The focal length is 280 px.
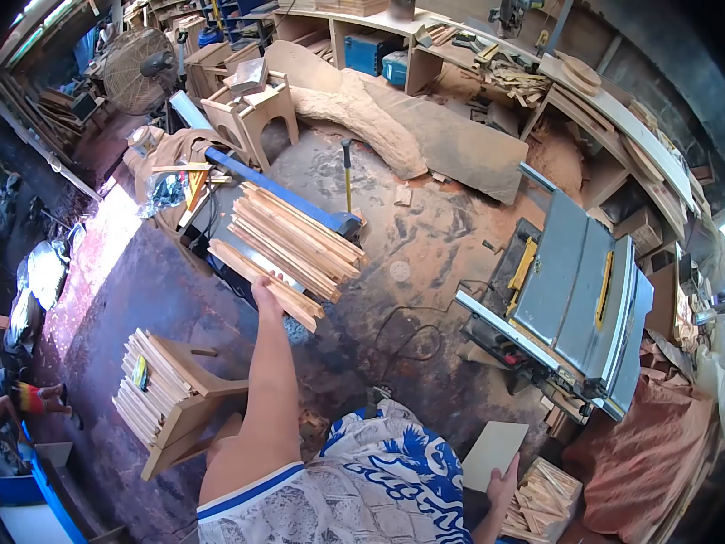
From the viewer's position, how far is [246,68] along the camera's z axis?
54.73 inches

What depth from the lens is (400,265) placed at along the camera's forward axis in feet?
5.565

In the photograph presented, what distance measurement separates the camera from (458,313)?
165.5cm

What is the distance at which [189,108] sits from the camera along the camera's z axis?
1.418 m

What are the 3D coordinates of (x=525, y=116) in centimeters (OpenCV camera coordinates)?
(138.9, -132.1, 178.8)

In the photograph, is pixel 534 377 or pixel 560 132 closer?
pixel 534 377

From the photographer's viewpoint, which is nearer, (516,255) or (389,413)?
(389,413)

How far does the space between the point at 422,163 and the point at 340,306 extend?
3.832ft

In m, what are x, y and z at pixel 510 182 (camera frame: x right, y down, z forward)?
(1.000, -0.605, 1.615)

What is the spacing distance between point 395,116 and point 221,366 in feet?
6.797

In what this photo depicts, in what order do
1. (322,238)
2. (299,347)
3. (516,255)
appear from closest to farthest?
(322,238)
(516,255)
(299,347)

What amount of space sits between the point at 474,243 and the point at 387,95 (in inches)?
48.72

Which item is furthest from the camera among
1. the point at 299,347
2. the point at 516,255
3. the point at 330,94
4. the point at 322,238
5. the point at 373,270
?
the point at 330,94

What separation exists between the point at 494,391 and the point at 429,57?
232.7 cm

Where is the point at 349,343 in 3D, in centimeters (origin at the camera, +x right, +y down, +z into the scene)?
(-7.0, 40.1, 152.4)

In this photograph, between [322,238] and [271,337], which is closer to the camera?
[271,337]

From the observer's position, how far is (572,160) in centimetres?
147.4

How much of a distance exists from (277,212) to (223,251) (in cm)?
18.5

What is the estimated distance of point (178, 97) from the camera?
1305mm

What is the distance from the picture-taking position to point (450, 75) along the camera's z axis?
2.209 metres

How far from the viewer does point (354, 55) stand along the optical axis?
6.096ft

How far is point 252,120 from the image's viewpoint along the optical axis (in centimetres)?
151.6

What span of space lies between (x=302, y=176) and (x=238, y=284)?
1.109 meters
